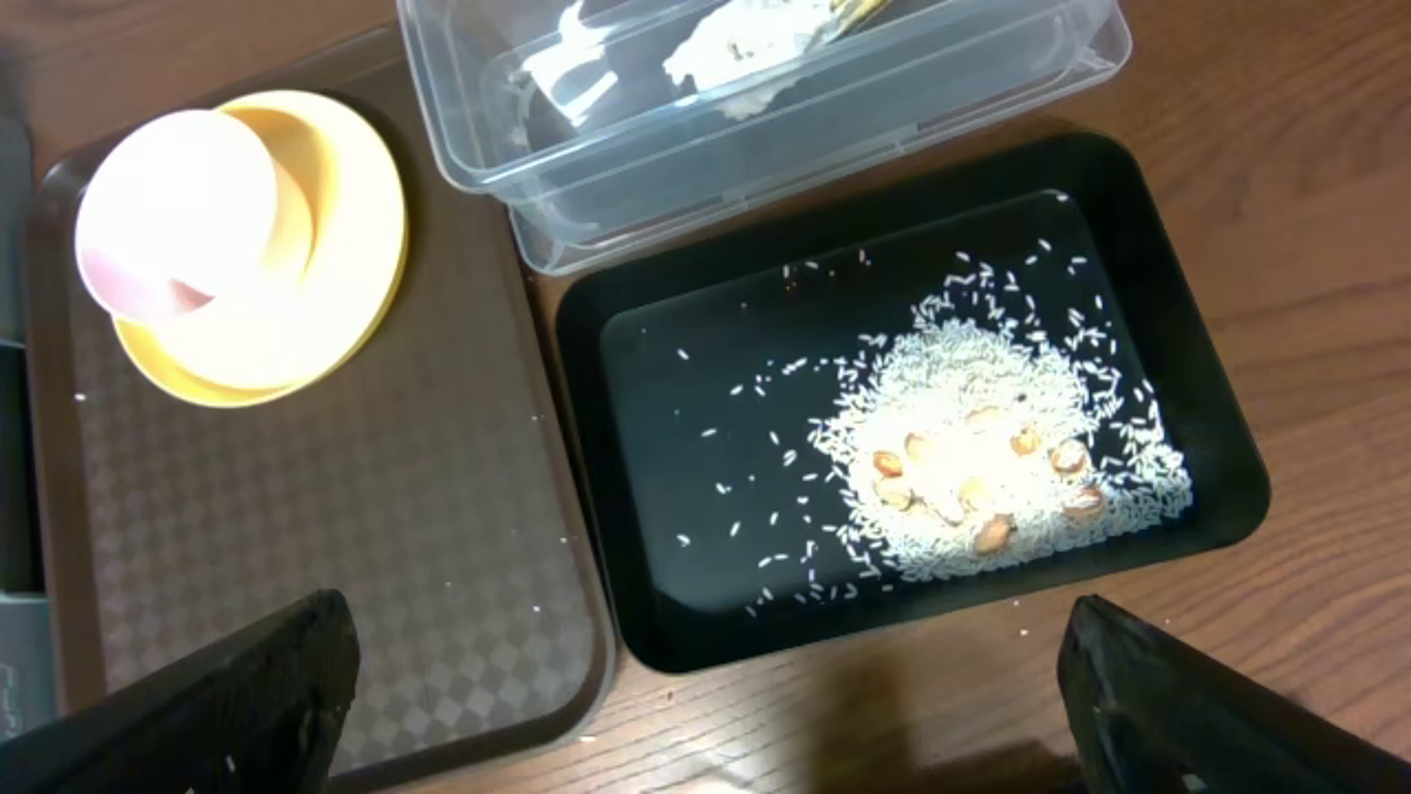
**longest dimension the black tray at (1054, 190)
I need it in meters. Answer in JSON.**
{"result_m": 0.282}

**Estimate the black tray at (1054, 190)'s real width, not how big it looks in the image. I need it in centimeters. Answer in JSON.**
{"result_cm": 19.4}

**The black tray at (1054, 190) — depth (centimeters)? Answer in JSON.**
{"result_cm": 34.2}

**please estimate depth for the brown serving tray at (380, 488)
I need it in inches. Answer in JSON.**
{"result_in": 14.8}

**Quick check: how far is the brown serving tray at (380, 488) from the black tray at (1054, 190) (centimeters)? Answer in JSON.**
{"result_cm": 37.1}

